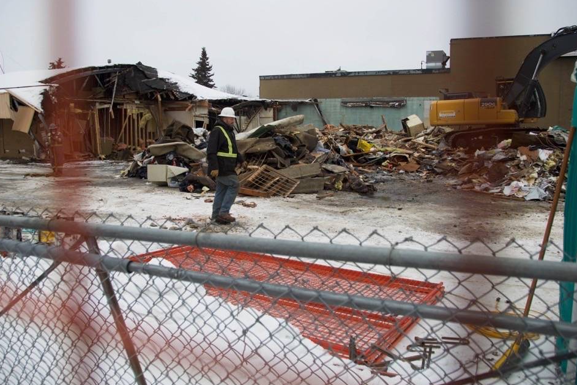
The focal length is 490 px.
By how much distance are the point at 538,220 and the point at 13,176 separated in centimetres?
1352

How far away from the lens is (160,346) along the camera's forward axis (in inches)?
105

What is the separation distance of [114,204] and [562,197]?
890 centimetres

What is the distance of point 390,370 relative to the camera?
9.82 ft

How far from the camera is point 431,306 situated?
1447 mm

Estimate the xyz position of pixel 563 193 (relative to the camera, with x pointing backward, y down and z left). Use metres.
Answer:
(-10.50, 0.01, -5.76)

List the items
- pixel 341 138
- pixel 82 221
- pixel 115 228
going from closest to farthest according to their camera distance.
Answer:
1. pixel 115 228
2. pixel 82 221
3. pixel 341 138

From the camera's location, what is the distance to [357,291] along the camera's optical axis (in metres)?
4.10

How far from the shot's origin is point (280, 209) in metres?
8.92

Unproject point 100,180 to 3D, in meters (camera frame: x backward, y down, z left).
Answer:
(-12.72, -0.31, 4.92)

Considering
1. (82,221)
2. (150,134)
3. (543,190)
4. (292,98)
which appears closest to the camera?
(82,221)

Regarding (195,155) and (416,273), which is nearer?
(416,273)

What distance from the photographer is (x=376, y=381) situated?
2.78 m

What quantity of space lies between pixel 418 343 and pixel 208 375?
1.22m

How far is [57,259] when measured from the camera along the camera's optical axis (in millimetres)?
1920

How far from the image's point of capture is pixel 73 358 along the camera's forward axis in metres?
2.70

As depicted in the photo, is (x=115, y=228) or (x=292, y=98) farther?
(x=292, y=98)

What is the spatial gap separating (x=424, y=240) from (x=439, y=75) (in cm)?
2095

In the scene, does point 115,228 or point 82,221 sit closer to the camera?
point 115,228

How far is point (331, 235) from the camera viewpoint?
22.8ft

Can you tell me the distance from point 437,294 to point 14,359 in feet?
9.94

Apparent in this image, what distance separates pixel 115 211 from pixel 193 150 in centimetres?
376

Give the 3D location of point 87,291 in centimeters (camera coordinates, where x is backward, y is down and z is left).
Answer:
(-203, 41, 83)
